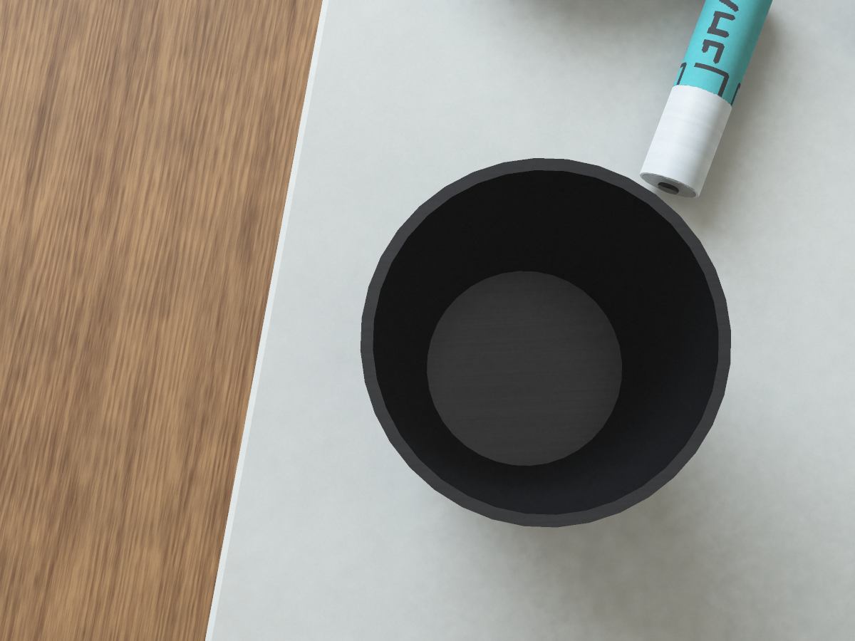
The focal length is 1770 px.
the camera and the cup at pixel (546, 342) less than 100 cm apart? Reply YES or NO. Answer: YES
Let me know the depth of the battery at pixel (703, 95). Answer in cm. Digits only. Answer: 50.6
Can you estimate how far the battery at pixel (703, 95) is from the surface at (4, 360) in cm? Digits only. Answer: 100.4
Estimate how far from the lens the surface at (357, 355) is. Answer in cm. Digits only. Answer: 51.6
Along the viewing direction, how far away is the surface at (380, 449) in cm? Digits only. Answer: 51.4
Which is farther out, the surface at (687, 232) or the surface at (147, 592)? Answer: surface at (147, 592)
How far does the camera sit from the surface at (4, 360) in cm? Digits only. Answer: 141.4
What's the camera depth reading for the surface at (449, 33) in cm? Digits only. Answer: 52.6
